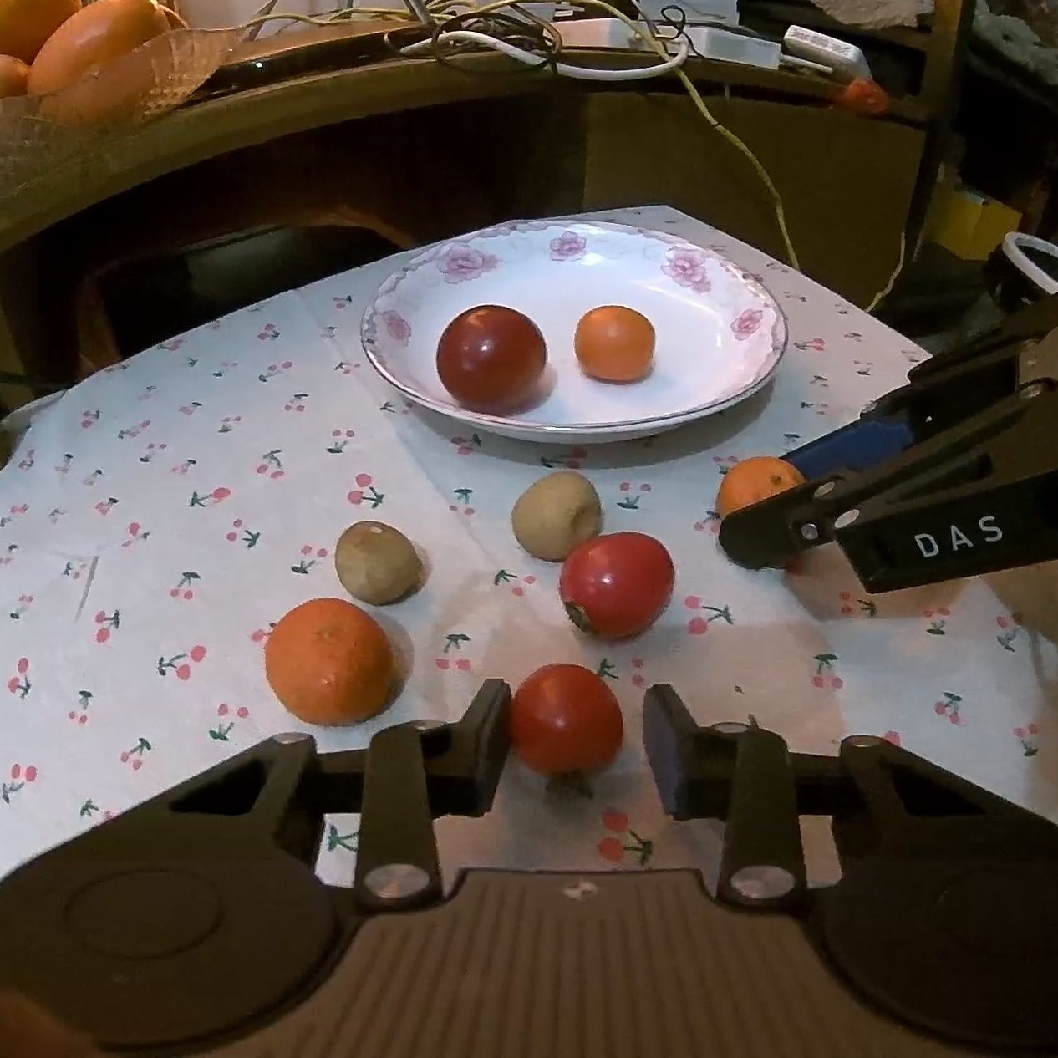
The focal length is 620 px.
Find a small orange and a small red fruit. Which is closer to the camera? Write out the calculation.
Small orange: pixel (613, 343), depth ≈ 24.2 cm
Small red fruit: pixel (566, 719), depth ≈ 13.6 cm
Comparison: 13.6 < 24.2
Answer: small red fruit
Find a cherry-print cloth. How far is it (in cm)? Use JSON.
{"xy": [155, 490], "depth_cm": 21.9}
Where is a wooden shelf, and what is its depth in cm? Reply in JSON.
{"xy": [322, 94], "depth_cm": 24.8}
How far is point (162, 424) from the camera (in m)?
0.248
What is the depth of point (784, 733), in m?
0.165
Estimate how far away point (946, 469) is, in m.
0.117
